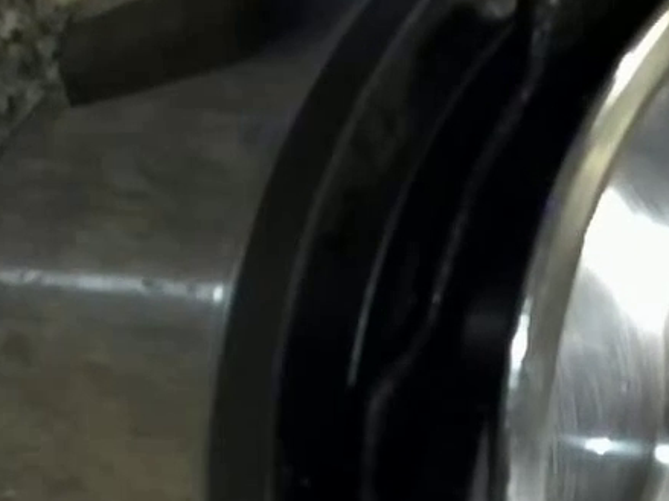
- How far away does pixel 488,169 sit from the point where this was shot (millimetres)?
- 165 millimetres
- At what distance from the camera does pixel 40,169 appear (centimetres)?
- 26.1 centimetres
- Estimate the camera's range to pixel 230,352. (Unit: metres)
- 0.165 metres
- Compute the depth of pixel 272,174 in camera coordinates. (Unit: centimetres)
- 17.7 centimetres
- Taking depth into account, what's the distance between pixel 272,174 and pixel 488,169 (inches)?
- 1.3 inches
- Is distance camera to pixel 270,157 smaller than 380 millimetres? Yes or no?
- yes
